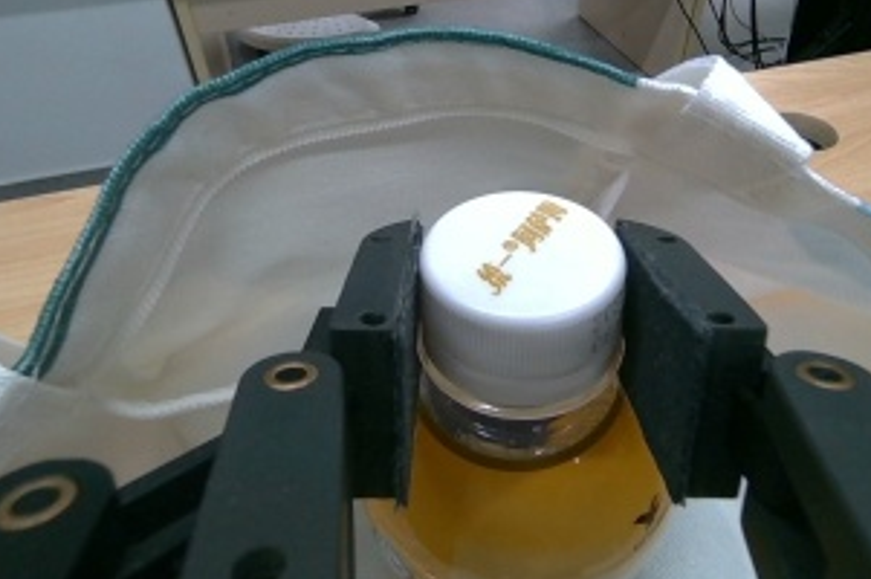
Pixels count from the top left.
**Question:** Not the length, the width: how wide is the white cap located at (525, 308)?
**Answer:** 0.025 m.

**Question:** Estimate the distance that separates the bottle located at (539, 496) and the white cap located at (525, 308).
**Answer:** 0.026 m.

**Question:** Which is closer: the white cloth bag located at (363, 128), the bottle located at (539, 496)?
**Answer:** The bottle.

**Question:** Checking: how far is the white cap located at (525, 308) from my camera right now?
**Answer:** 0.078 m.

